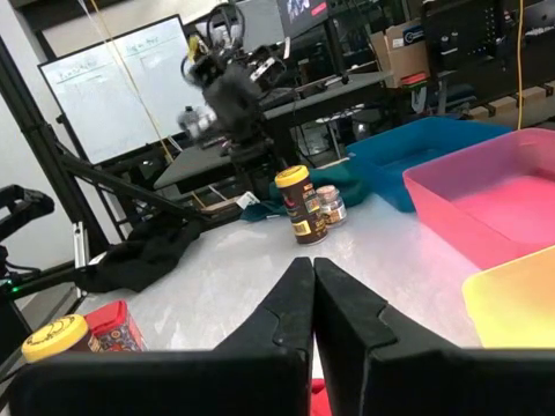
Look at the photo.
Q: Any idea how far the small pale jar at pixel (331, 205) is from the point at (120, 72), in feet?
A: Roughly 9.4 feet.
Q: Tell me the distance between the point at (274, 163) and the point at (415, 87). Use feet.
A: Somewhere around 6.1 feet.
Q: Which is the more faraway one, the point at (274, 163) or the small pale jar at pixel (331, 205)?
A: The point at (274, 163) is farther.
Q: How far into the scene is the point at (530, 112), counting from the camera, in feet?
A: It's roughly 11.2 feet from the lens.
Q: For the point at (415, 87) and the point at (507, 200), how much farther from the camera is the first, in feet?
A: Approximately 5.9 feet.
